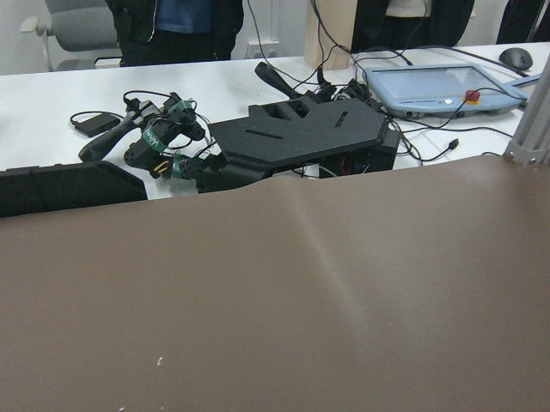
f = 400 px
Is pixel (141, 378) located more distant from the camera compared to pixel (535, 94)?

no

How far back from pixel (198, 342) is pixel (261, 98) along the optical axis? Roughly is fine. Spell it out.

twenty-three inches

how far pixel (261, 98) from pixel (141, 378)
Roughly is fine. Spell it out.

twenty-eight inches

How much distance separates the camera from pixel (418, 353)? Roughly is fine. Spell it out.

thirteen inches

From the camera, how far is pixel (273, 320)? Roughly is fine. Spell it out.

thirteen inches

